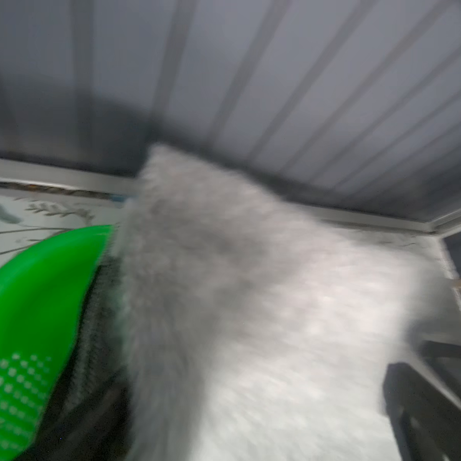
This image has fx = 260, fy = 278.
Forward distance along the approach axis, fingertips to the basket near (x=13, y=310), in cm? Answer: Roughly 3.8 cm ahead of the tips.
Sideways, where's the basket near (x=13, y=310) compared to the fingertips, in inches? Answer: About 5.0 in left, I think.
